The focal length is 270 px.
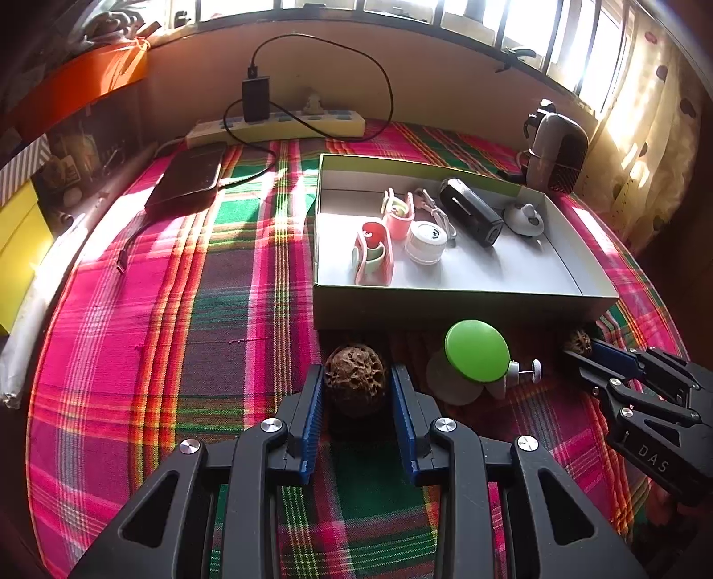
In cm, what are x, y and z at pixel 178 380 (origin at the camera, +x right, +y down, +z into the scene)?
(-9.2, 4.0, 11.7)

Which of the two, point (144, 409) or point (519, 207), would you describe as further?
point (519, 207)

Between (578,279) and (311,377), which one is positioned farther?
(578,279)

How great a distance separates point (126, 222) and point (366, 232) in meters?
0.23

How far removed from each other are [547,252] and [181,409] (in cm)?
31.5

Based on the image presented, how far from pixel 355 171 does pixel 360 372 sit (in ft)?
0.57

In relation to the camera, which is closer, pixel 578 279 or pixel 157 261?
pixel 157 261

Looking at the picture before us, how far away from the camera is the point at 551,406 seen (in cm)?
12.8

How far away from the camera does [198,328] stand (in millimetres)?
137

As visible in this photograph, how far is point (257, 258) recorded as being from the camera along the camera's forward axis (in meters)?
0.17

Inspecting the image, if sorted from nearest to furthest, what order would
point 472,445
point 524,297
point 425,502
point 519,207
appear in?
point 472,445 → point 425,502 → point 524,297 → point 519,207

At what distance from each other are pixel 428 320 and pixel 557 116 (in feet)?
1.18

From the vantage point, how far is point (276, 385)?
0.409ft

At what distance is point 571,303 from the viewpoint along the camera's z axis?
0.469ft

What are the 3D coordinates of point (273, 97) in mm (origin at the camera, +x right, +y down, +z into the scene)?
(-142, -354, 361)

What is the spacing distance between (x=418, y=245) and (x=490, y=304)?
0.06 metres

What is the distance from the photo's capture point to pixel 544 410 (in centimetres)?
12.6

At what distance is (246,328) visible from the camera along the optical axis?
0.14 m

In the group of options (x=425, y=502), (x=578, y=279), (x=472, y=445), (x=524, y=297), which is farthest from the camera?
(x=578, y=279)

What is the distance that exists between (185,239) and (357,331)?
15.0 cm

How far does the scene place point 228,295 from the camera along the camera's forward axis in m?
0.15

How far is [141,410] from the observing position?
4.03 inches

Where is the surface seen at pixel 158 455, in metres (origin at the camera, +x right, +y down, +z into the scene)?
(-0.095, 0.073, 0.091)
